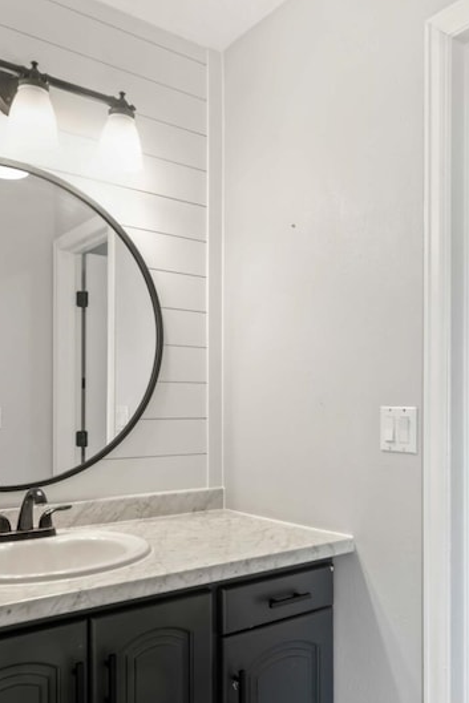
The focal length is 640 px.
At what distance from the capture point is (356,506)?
1.67m

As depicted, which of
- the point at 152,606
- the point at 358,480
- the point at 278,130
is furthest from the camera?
the point at 278,130

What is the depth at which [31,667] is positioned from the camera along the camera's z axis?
48.4 inches

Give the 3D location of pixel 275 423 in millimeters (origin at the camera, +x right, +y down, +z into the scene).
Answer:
(132, 229, 1993)

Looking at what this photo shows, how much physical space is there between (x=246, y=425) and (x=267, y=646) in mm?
761

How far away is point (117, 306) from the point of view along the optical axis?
6.76 feet

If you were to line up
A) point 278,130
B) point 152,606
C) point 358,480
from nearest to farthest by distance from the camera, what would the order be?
point 152,606 → point 358,480 → point 278,130

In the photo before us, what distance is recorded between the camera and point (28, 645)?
4.04 feet

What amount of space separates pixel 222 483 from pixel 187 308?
0.61m

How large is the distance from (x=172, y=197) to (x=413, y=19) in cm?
93

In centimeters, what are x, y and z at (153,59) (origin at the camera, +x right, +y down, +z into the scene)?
(-25, -94, 222)

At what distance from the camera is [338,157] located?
181cm

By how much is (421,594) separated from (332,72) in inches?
55.9

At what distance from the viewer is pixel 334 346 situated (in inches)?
70.2

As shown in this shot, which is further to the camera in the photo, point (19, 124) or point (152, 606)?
point (19, 124)

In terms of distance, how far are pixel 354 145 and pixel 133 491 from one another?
123 cm

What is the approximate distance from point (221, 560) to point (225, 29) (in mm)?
1716

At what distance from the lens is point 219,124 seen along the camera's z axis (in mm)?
2321

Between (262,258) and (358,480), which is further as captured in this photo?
(262,258)

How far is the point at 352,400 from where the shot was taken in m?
1.71

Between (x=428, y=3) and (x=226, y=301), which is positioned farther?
(x=226, y=301)

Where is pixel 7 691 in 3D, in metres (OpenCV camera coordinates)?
(-0.43, 0.65, 1.20)

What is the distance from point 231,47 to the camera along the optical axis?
2.31m
